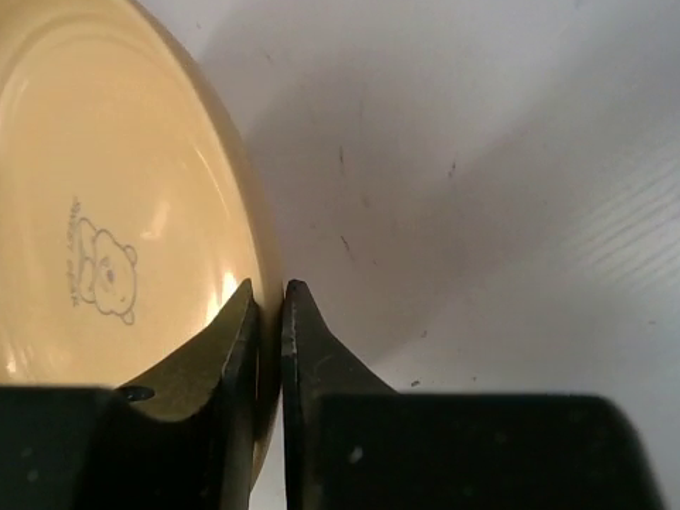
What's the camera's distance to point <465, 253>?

9.2 in

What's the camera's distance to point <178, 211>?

6.6 in

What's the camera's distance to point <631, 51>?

7.7 in

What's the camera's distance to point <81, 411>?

1.5 in

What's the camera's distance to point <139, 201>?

7.0 in

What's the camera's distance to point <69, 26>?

6.8 in

